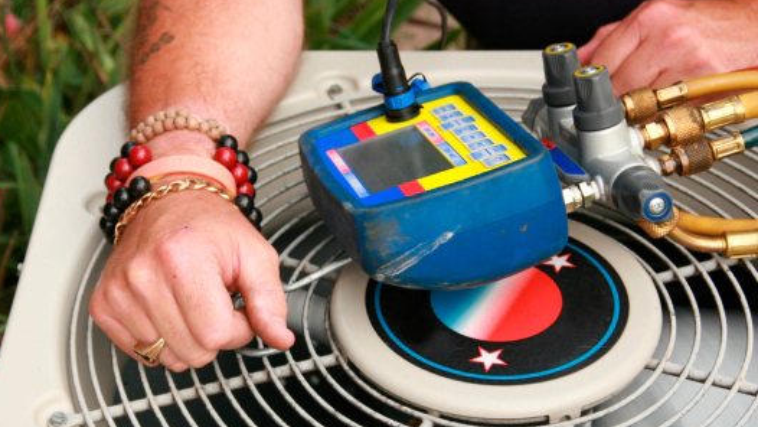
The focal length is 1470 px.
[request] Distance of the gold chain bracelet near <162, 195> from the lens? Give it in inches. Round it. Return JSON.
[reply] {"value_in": 34}
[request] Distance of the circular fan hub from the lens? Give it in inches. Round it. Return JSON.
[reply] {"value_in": 30}
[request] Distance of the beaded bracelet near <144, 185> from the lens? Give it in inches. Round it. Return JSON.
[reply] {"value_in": 34}
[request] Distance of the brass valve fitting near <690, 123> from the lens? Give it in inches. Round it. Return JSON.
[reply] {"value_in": 30}
